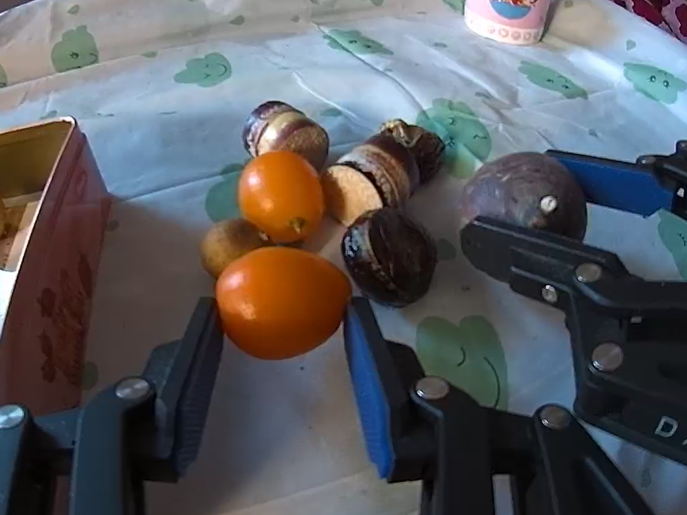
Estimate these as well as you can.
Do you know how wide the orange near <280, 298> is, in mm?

36 mm.

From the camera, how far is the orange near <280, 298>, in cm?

10.7 cm.

